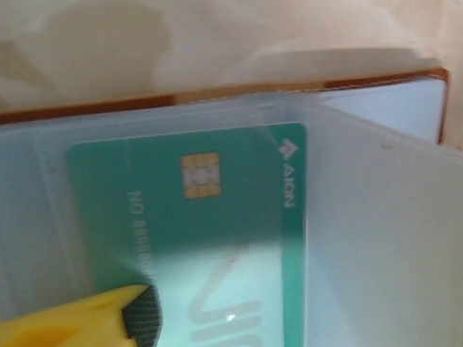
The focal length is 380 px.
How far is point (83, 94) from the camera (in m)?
0.08
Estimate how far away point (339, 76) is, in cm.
11.8
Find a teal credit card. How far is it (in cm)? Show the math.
Position in the image: (192, 214)
Edge pixels: (92, 274), (303, 255)
Apparent span = √((303 - 92)² + (274 - 255)²) = 212 px
Actual span ≈ 5.4 cm
Depth = focal length × actual span / apparent span = 380 × 5.4 / 212 = 9.7 cm
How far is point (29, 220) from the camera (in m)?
0.08
